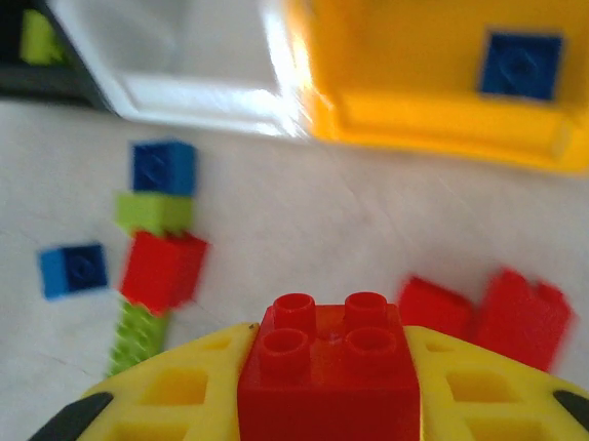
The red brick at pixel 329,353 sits two centimetres from the gripper's fingertips.
